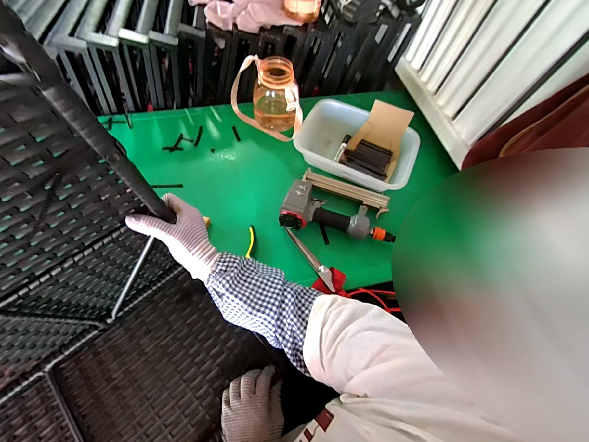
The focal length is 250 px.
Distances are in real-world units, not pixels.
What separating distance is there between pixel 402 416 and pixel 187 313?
40.1 centimetres

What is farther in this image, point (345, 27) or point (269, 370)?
point (345, 27)

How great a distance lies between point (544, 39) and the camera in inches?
17.20

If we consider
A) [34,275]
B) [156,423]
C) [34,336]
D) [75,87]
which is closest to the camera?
[34,275]

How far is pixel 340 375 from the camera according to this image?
313mm

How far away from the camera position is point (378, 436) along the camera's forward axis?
21.9 centimetres

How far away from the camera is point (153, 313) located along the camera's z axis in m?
0.481

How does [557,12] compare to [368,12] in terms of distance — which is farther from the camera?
[368,12]

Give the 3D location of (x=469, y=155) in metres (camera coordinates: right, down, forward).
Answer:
(0.383, -0.144, 0.556)

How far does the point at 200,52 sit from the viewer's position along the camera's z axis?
2.069 ft

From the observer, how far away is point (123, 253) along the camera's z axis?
379 mm

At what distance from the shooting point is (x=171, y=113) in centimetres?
71.3

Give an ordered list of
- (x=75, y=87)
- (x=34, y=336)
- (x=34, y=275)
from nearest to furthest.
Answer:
(x=34, y=275), (x=34, y=336), (x=75, y=87)

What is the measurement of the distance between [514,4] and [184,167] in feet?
2.438

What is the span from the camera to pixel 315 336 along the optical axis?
0.359 metres

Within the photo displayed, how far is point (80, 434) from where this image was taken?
39.3cm

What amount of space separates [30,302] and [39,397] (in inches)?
8.50

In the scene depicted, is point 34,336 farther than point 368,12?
No

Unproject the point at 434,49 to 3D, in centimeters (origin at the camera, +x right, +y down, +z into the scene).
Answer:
(36.2, -44.2, 65.6)

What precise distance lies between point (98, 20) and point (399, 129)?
0.775 meters

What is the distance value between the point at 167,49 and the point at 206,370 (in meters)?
0.691

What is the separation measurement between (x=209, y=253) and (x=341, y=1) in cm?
69.5

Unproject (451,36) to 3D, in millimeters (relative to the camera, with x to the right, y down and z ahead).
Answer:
(373, -437, 602)
